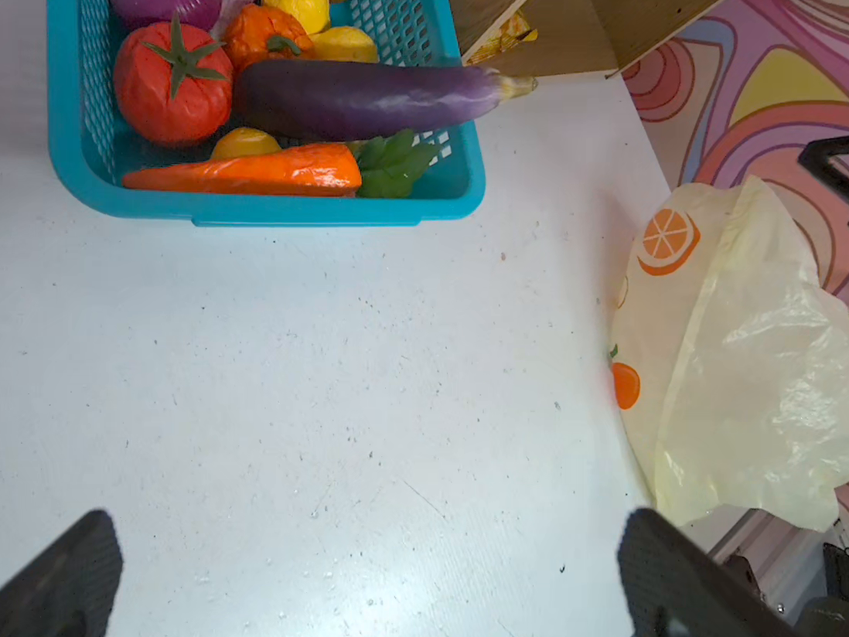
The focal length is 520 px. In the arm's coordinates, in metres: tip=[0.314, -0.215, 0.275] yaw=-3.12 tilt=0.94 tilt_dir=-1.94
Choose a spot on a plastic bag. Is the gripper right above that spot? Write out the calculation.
Plastic bag: pixel (743, 382)
Where the gripper would land: (159, 490)
Error right in the picture ~ 0.410 m
Error up in the picture ~ 0.068 m
Picture right, in the arm's axes = (cos(yaw), sin(yaw)) = (cos(-3.12), sin(-3.12)) = (-1.000, -0.022)
Picture up, in the arm's axes = (-sin(yaw), cos(yaw)) = (0.022, -1.000)
Move = error right * picture right + error up * picture up = 0.410 * (-1.000, -0.022) + 0.068 * (0.022, -1.000) = (-0.409, -0.077) m
Goal = tip + move = (0.314, -0.215) + (-0.409, -0.077) = (-0.095, -0.292) m
Distance to move = sqrt((-0.409)**2 + (-0.077)**2) = 0.416 m
Lined up (within 0.02 m)? 0.416 >= 0.02, so no
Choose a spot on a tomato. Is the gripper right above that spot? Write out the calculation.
Tomato: pixel (171, 76)
Where the gripper would land: (159, 490)
Error right in the picture ~ -0.032 m (measured in the arm's xy plane; from this camera angle, the point appears right of the landing spot)
Error up in the picture ~ 0.225 m
Picture right, in the arm's axes = (cos(yaw), sin(yaw)) = (cos(-3.12), sin(-3.12)) = (-1.000, -0.022)
Picture up, in the arm's axes = (-sin(yaw), cos(yaw)) = (0.022, -1.000)
Move = error right * picture right + error up * picture up = -0.032 * (-1.000, -0.022) + 0.225 * (0.022, -1.000) = (0.037, -0.224) m
Goal = tip + move = (0.314, -0.215) + (0.037, -0.224) = (0.351, -0.439) m
Distance to move = sqrt(0.037**2 + (-0.224)**2) = 0.227 m
Lined up (within 0.02 m)? 0.227 >= 0.02, so no
